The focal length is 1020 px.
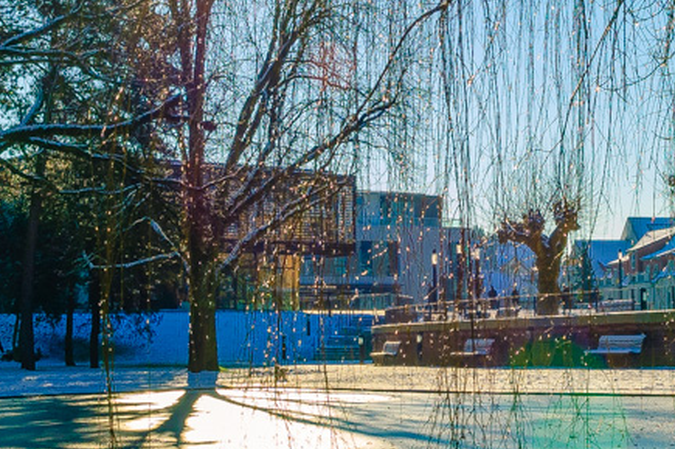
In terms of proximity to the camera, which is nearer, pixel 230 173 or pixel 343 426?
pixel 230 173

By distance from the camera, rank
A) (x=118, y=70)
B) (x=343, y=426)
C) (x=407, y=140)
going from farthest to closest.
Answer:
(x=118, y=70) → (x=343, y=426) → (x=407, y=140)

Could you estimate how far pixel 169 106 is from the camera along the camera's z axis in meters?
4.81

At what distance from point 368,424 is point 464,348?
10058mm

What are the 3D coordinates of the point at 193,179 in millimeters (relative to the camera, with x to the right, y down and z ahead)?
(-582, -183, 4276)

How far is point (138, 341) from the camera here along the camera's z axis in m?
47.5

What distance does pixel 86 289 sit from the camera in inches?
1788

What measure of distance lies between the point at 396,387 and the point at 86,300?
28.4 m

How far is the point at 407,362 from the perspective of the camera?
3774 centimetres

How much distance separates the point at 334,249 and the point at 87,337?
46.5 metres

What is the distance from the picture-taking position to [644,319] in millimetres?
25832

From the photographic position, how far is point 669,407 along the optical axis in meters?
15.3

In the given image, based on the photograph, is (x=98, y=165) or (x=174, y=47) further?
(x=98, y=165)

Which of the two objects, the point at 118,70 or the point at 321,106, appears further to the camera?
the point at 118,70

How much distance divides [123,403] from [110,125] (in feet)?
48.2

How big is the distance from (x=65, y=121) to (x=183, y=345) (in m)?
28.0

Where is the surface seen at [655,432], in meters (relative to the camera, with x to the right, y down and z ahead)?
(3.90, 2.55, 12.10)

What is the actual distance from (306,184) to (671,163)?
143 centimetres

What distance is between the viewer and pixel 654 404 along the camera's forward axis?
53.3 ft

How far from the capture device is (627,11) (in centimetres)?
377

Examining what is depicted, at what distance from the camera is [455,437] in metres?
3.40

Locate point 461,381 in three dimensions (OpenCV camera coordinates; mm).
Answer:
(461, 581, 3730)

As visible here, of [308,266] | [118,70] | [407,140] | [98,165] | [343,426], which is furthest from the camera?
[98,165]
